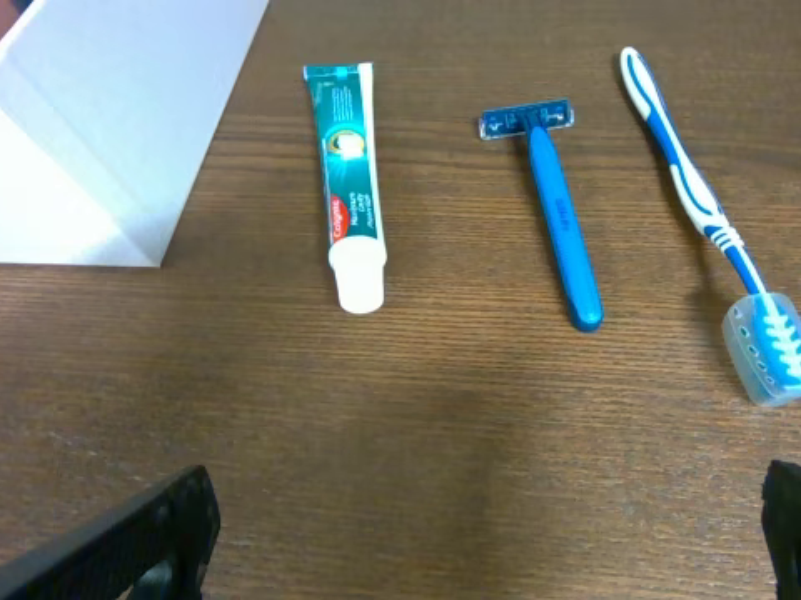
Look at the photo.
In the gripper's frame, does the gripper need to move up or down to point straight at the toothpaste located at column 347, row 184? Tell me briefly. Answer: Move up.
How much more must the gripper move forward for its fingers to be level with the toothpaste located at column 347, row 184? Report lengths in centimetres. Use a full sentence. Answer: The toothpaste located at column 347, row 184 lies ahead of the gripper tips, along the gripper axis, by 14.6 centimetres.
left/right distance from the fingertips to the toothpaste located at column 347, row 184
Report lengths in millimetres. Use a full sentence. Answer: The arm's lateral step to align the jaws with the toothpaste located at column 347, row 184 is 53 millimetres to the left.
